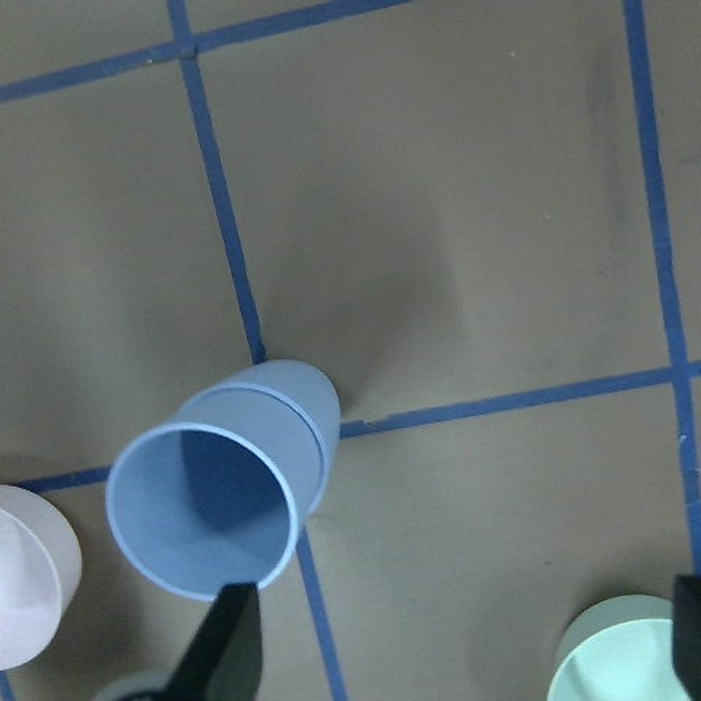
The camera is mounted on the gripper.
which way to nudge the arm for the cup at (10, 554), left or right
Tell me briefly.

Confirmed: left.

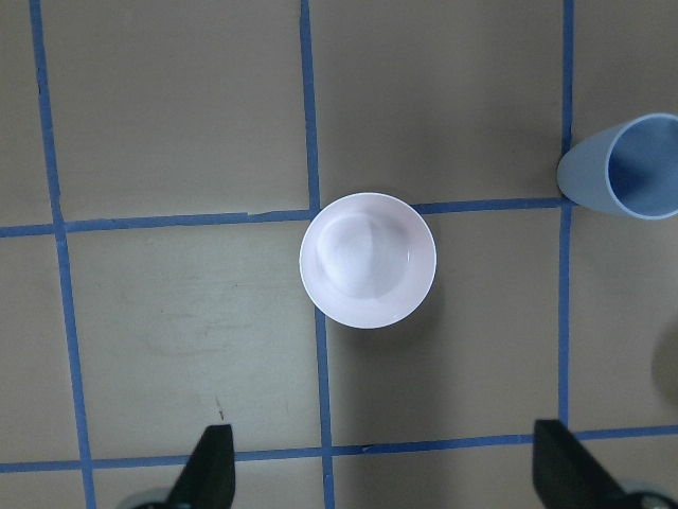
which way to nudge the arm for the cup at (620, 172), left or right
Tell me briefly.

Confirmed: right.

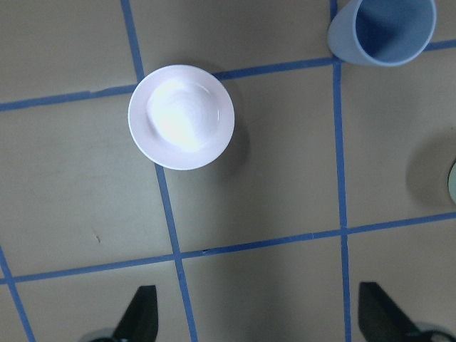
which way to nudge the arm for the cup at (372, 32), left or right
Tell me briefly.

Confirmed: right.

